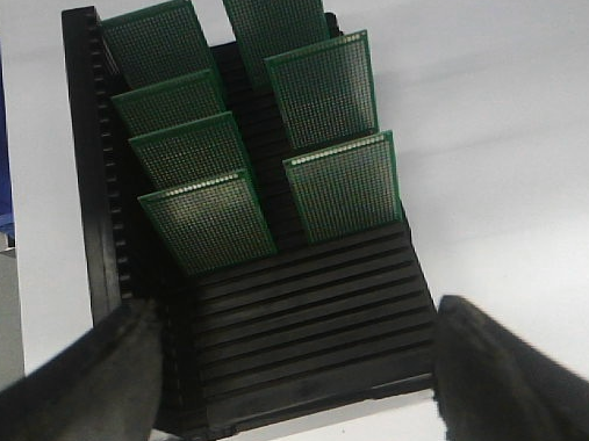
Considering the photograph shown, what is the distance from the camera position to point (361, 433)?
34.4 cm

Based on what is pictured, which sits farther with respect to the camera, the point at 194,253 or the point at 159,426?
the point at 194,253

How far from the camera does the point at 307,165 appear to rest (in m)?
0.299

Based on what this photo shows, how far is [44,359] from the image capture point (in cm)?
36.1

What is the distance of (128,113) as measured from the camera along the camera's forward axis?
0.331m

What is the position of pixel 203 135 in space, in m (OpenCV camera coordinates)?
(-0.051, -0.048, 0.318)

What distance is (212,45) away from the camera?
1.444 ft

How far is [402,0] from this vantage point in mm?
451

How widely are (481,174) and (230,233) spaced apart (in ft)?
0.607

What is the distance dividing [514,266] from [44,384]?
344 mm

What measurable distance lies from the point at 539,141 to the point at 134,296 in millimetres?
296

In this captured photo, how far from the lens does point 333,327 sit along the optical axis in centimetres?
33.5

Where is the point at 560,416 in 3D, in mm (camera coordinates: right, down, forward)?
(34, 25, 74)

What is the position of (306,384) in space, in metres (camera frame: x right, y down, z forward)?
(0.007, 0.093, 0.324)

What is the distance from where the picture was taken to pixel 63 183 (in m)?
0.404

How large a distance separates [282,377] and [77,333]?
0.138 meters

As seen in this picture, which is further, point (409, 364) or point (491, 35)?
point (491, 35)

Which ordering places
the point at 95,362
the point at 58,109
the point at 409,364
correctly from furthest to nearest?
the point at 58,109 > the point at 409,364 > the point at 95,362

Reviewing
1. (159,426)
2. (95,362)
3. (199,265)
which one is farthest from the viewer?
(199,265)

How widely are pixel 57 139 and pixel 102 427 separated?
36.7cm

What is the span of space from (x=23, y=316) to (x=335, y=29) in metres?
0.286

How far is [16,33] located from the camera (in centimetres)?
44.9
